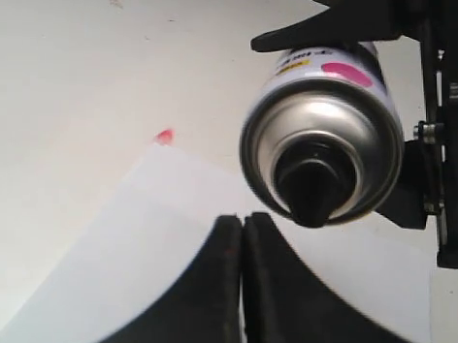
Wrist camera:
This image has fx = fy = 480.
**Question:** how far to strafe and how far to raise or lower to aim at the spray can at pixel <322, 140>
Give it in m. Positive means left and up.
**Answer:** -0.026, +0.018

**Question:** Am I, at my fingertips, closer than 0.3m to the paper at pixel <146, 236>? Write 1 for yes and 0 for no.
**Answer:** 1

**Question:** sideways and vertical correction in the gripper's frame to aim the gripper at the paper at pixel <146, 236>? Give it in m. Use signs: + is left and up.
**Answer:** +0.062, -0.099

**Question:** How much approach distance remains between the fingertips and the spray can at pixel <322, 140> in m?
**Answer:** 0.043

